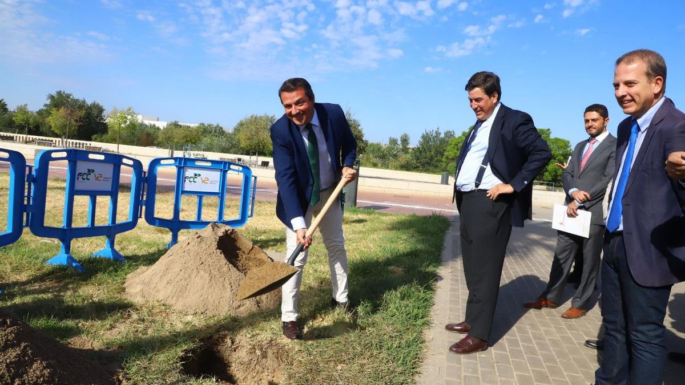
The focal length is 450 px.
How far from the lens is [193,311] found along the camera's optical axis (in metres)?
3.90

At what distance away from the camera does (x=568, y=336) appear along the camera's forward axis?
3.93 meters

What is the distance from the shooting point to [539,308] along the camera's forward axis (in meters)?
4.65

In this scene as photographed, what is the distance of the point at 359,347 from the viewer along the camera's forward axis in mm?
3355

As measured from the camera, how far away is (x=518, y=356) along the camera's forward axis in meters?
3.43

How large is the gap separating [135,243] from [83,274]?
1689mm

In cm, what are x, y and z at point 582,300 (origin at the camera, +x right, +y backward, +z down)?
(239, -443, 107)

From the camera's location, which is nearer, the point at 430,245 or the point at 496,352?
the point at 496,352

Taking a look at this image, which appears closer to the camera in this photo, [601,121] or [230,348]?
[230,348]

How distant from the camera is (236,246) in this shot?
4.91 metres

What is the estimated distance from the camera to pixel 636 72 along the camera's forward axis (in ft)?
7.68

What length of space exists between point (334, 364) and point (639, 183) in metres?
2.18

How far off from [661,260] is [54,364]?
3.16 metres

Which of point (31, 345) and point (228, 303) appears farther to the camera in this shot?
point (228, 303)

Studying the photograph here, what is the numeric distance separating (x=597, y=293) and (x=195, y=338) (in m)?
4.70

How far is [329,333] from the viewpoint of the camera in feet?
11.9

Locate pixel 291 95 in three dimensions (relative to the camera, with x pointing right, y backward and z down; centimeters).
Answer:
(-36, -319, -70)

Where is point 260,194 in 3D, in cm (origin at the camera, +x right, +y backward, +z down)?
(-293, -1580, 6)

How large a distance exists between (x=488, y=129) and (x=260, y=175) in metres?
21.9

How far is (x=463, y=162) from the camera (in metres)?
3.57

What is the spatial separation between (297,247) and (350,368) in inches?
35.5

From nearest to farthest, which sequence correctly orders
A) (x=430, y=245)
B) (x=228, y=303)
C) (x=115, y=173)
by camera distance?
1. (x=228, y=303)
2. (x=115, y=173)
3. (x=430, y=245)

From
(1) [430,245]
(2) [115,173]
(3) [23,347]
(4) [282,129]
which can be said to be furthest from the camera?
(1) [430,245]
